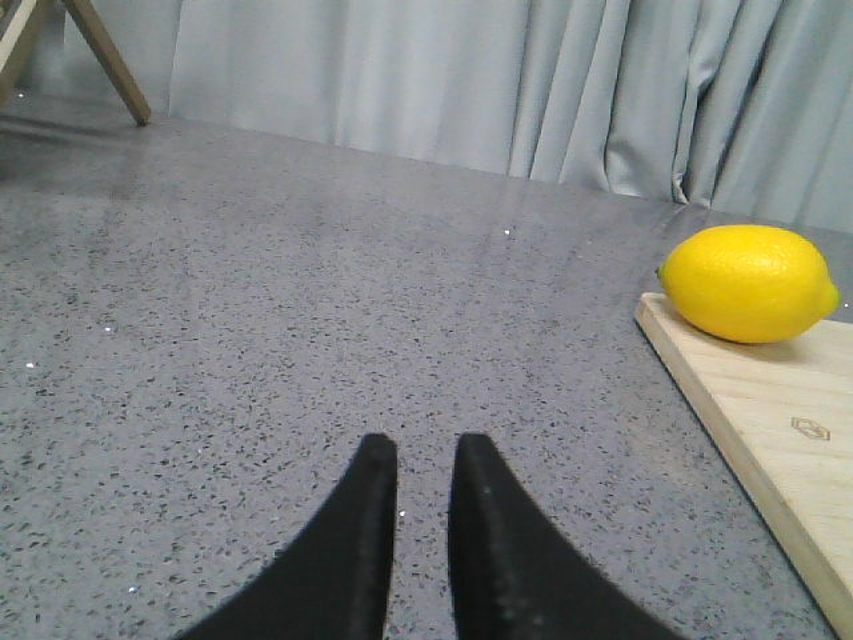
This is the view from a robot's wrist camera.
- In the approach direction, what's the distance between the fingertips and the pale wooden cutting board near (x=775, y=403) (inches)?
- 7.2 in
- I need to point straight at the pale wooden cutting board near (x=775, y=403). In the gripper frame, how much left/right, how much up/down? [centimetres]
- 17.2 cm to the right and 9.1 cm down
